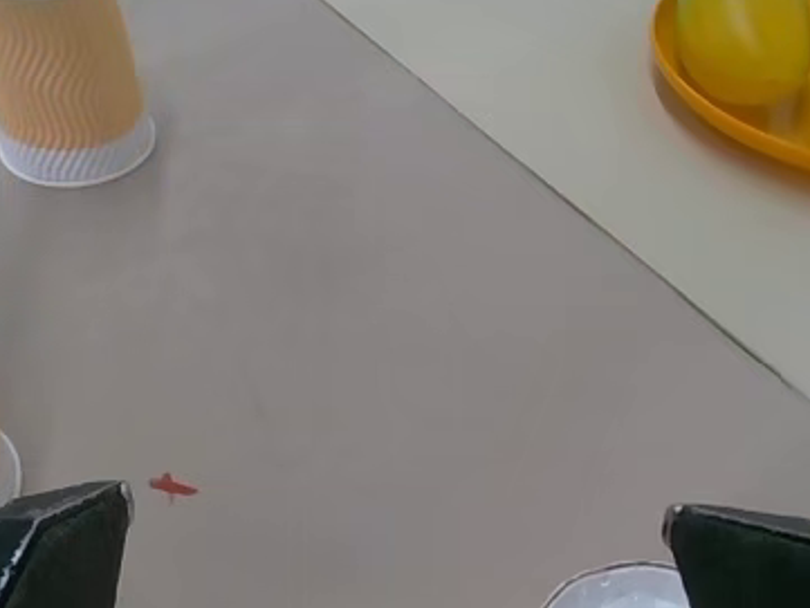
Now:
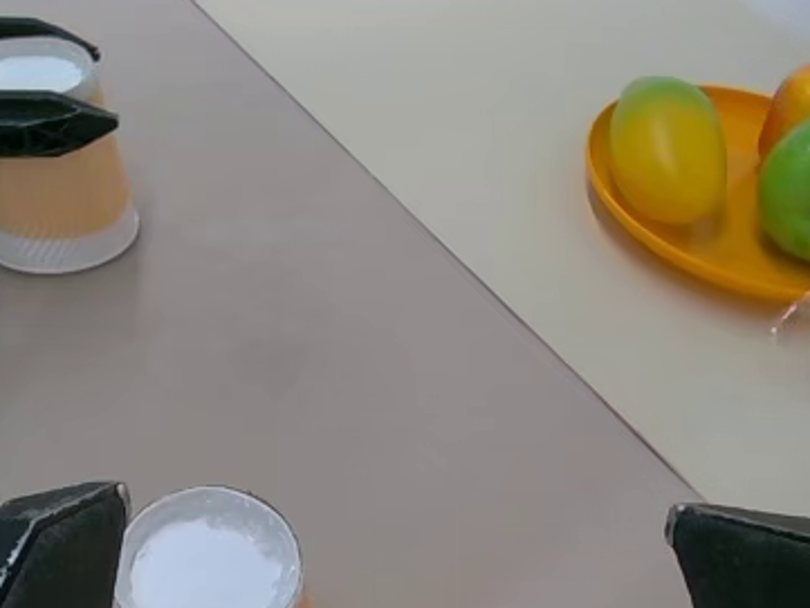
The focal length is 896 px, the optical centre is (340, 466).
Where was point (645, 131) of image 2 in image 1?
[718, 3]
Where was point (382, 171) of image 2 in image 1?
[425, 70]
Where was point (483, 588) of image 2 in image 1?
[561, 503]
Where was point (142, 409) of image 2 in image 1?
[174, 325]
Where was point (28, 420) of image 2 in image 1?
[50, 341]
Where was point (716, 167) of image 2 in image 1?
[801, 37]
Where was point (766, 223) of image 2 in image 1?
out of view
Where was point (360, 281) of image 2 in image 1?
[406, 183]
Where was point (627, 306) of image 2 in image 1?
[704, 197]
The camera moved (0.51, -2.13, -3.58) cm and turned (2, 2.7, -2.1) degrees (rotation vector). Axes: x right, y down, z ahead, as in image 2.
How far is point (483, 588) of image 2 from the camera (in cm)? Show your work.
Match in image 1: (561, 503)
Lens distortion: small
Without the rotation = (561, 503) rotated by (-2, -2.7, 2.1) degrees = (515, 541)
Disparity in y = 541 − 588 = -47 px
Pixels from centre = 541 − 466 = 75 px
Depth = (focal length × move down − pixels from centre × move ahead) / disparity = (896 × (-2.13) − 75 × (-3.58)) / (-47) = (-1908.48 − (-268.5)) / (-47) = -1639.98 / (-47) = 34.9 cm
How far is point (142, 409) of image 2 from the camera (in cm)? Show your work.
Match in image 1: (174, 325)
Lens distortion: small
Without the rotation = (174, 325) rotated by (-2, -2.7, 2.1) degrees = (136, 349)
Disparity in y = 349 − 409 = -60 px
Pixels from centre = 349 − 466 = -117 px
Depth = (focal length × move down − pixels from centre × move ahead) / disparity = (896 × (-2.13) − (-117) × (-3.58)) / (-60) = (-1908.48 − 418.86) / (-60) = -2327.34 / (-60) = 38.8 cm
